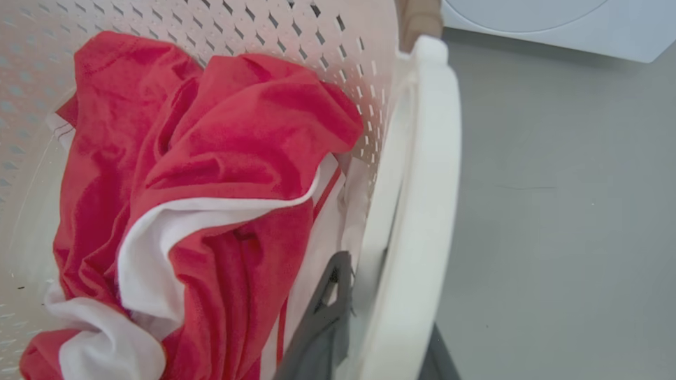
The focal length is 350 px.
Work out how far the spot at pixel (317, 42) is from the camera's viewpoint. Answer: roughly 174 mm
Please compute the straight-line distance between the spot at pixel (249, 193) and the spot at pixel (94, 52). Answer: roughly 160 mm
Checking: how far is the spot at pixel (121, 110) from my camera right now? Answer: roughly 217 mm
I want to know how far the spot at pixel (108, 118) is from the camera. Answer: roughly 215 mm
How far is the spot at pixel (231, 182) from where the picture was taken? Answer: roughly 148 mm
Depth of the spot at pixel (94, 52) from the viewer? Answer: roughly 222 mm
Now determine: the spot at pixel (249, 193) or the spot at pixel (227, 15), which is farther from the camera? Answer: the spot at pixel (227, 15)
